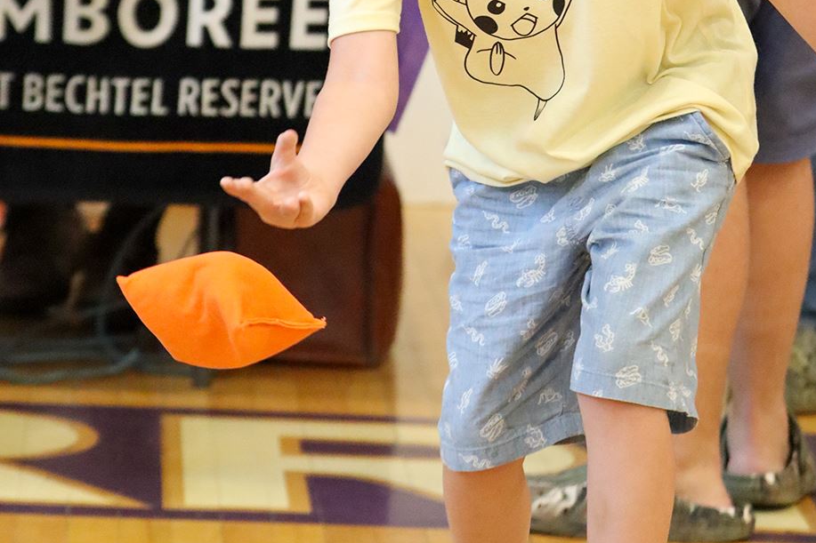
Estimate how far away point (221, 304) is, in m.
4.61
